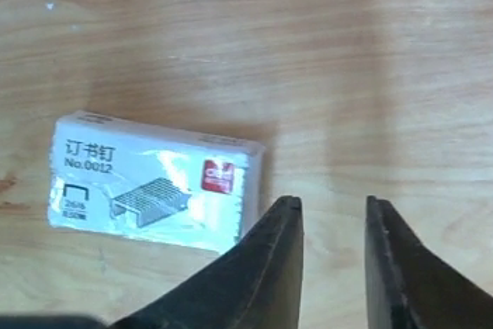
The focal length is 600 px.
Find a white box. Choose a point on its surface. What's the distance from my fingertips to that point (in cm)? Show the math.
Where the fingertips would meet: pixel (309, 216), depth ≈ 14.9 cm
White box: pixel (152, 182), depth ≈ 16.2 cm
Ahead = object depth − fingertip depth = 16.2 − 14.9 = 1.3 cm
Right of the fingertips ≈ -4.3 cm
Down from the fingertips ≈ -0.7 cm
Straight-line distance = √(ahead² + right² + down²) = √(1.3² + (-4.3)² + (-0.7)²) = 4.5 cm
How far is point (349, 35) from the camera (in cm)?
16.9
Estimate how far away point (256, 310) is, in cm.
8.7
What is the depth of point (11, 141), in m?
0.182
